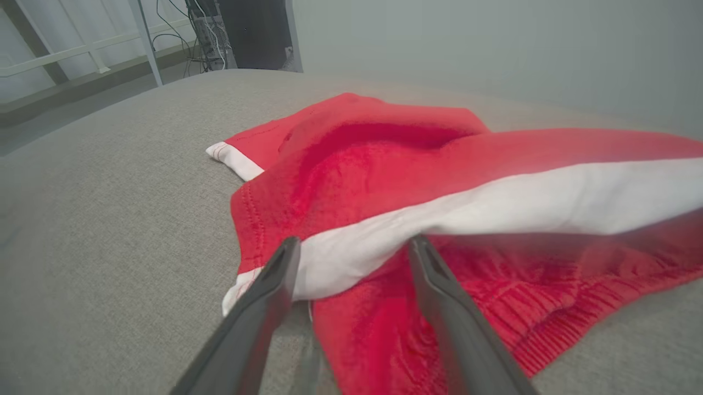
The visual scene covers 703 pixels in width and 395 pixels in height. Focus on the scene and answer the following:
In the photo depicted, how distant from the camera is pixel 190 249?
0.178 m

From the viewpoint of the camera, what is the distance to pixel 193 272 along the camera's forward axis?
16.6cm

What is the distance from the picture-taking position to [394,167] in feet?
0.489

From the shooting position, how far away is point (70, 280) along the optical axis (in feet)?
0.600

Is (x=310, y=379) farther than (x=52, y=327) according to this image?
No

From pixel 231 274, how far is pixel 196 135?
0.701 ft

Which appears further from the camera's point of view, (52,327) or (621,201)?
(52,327)

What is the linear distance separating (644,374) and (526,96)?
604mm

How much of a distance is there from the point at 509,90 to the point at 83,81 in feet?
6.899

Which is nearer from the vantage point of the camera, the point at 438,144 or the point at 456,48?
the point at 438,144

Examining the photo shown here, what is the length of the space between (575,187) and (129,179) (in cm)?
33.3

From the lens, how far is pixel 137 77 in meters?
1.605

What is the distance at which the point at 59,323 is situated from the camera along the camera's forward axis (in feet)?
0.539

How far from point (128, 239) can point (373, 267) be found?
0.192 metres

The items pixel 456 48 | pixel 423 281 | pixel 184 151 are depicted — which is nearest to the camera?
pixel 423 281

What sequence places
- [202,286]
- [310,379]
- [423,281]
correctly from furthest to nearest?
[202,286], [310,379], [423,281]

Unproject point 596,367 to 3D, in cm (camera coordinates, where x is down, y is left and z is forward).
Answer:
(6.1, -10.0, 10.6)

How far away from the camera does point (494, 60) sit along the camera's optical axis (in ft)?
1.788

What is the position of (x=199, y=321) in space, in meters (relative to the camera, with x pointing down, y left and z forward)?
(0.055, 0.082, 0.145)

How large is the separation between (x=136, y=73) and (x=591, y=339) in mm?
2253

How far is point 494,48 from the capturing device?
1.744 feet

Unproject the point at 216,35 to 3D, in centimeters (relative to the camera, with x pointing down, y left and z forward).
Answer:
(-76.0, 55.7, 109.5)

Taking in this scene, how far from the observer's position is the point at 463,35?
21.38 inches
